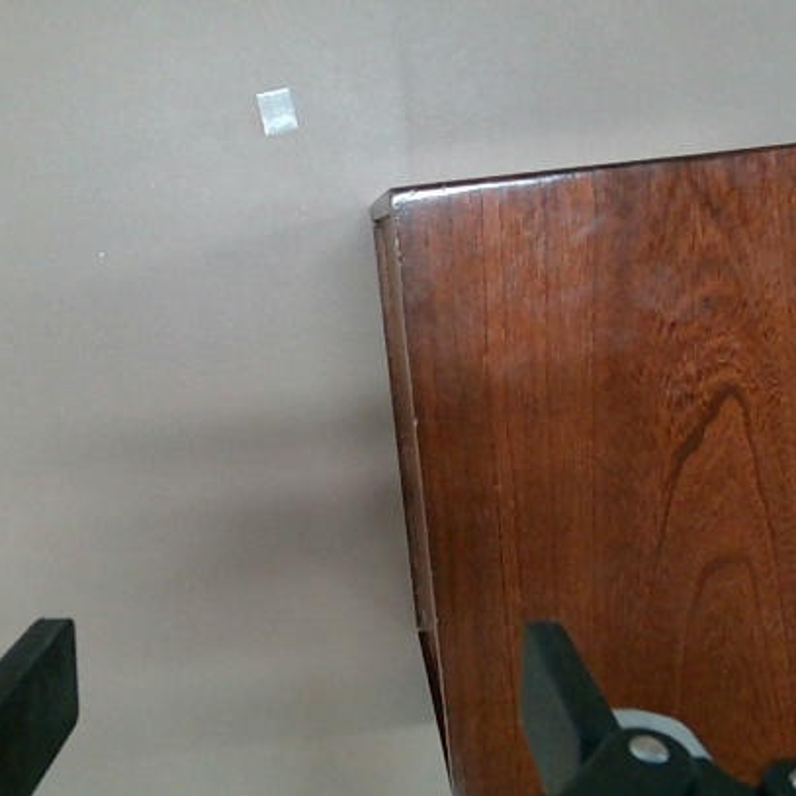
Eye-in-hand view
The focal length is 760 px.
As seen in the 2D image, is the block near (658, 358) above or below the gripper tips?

Above.

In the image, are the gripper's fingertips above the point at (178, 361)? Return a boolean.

False.

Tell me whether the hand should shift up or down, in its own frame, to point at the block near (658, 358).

Up.

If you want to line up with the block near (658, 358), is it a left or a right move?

Right.

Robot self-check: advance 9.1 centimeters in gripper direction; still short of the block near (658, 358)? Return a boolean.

True

